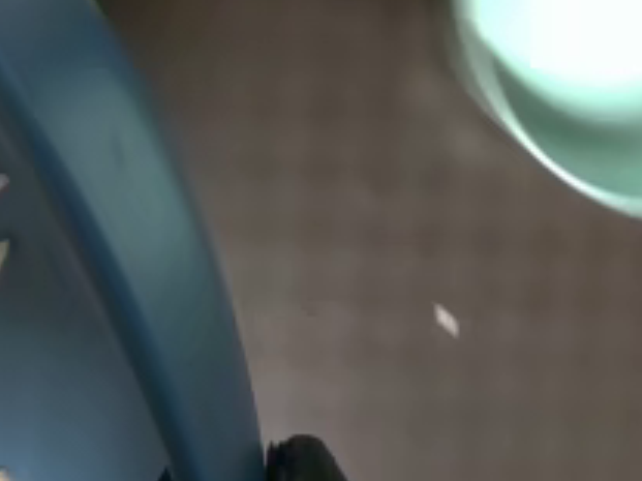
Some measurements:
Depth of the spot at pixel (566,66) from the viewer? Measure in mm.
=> approx. 306 mm
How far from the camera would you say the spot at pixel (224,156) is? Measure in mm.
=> approx. 288 mm
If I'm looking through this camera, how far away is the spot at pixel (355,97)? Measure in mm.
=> approx. 294 mm
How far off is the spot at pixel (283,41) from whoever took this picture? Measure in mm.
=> approx. 287 mm
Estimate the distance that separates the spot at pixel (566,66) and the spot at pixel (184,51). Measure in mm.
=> approx. 115 mm
